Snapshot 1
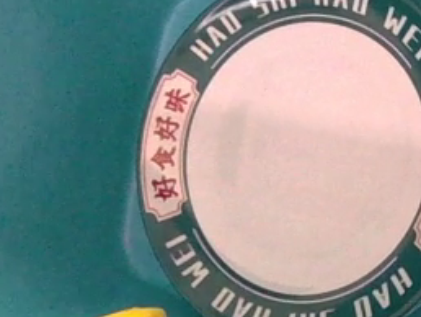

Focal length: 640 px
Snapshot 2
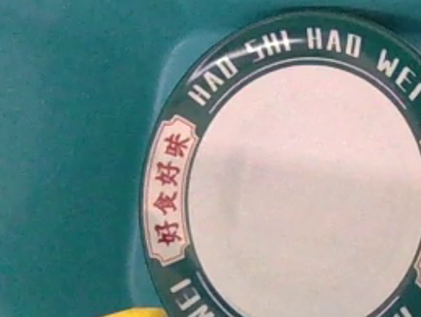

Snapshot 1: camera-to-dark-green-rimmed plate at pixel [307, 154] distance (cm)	31.3
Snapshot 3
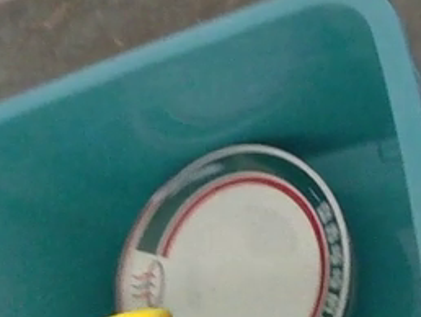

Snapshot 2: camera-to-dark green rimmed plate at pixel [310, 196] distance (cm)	31.9
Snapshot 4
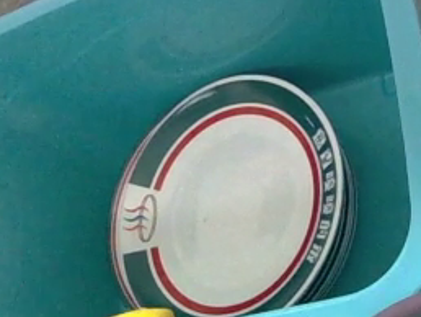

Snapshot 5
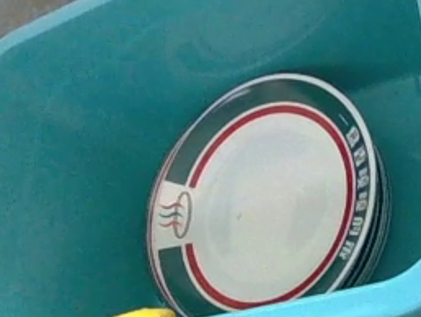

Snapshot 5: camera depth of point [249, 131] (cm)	47.7
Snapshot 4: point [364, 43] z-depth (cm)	42.7
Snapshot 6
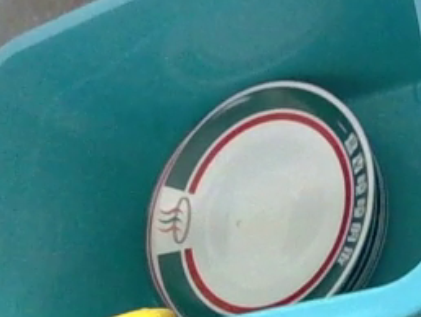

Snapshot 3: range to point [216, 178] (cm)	49.6
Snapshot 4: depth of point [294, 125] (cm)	42.8
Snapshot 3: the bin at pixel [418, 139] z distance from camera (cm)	28.3
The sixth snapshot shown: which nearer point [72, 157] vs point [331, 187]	point [331, 187]
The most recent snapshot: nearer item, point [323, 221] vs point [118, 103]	point [323, 221]
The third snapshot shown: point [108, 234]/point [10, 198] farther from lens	point [108, 234]
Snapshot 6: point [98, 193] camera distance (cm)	52.8
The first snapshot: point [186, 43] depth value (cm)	34.1
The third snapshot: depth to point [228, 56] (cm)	38.6
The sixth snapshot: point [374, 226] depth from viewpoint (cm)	39.3
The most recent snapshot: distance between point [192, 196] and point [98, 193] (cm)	7.9
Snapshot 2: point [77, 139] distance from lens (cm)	37.0
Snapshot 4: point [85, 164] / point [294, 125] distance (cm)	18.9
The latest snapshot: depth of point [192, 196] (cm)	49.6
